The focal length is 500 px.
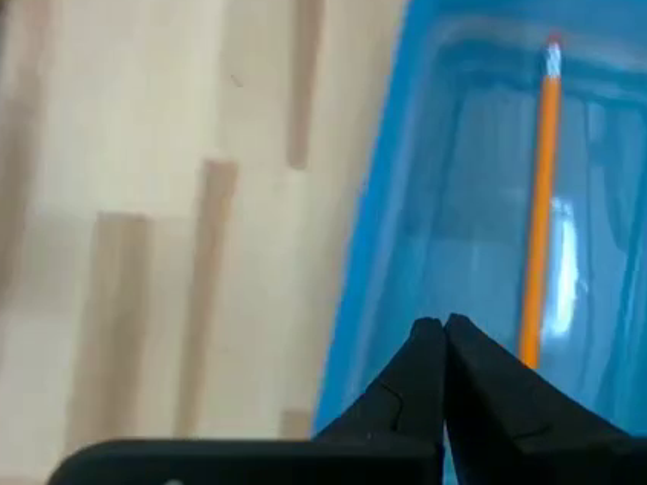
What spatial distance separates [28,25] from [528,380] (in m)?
0.26

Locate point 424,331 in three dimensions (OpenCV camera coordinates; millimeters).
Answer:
(20, 17, 93)

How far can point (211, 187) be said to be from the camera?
0.22 metres

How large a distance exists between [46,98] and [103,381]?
126 mm

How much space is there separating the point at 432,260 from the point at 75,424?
16.1 centimetres

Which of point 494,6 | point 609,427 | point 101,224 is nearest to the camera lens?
point 609,427

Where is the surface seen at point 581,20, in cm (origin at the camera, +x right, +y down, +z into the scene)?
(10.2, -8.8, 18.4)

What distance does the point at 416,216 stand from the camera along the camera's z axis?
0.20 meters

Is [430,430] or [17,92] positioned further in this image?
[17,92]

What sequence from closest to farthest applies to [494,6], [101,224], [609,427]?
[609,427] < [494,6] < [101,224]

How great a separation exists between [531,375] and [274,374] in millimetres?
148

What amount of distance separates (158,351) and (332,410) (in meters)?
0.08

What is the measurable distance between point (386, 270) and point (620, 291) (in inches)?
3.84

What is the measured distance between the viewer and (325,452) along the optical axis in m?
0.03

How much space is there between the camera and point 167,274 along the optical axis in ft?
0.72

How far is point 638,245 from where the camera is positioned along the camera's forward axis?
190mm

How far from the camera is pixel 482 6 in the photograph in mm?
190

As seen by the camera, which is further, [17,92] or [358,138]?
[17,92]

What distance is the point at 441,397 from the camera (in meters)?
0.07

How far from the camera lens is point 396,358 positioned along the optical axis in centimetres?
8.2

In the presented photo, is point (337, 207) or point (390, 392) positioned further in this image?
point (337, 207)

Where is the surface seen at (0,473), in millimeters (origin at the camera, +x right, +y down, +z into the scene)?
(-130, 94, 217)

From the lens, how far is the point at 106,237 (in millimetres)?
224
